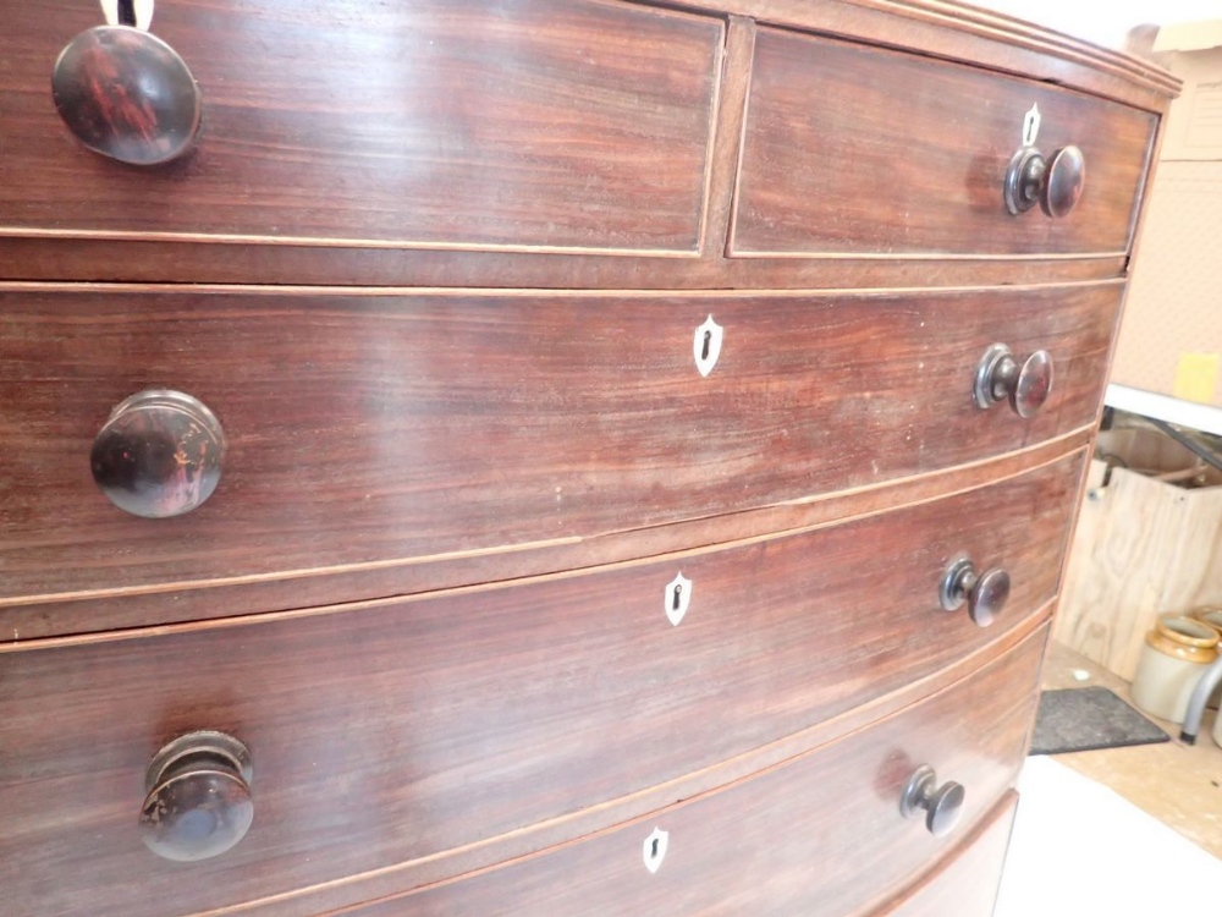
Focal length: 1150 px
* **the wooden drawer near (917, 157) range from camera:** 104.2 cm.
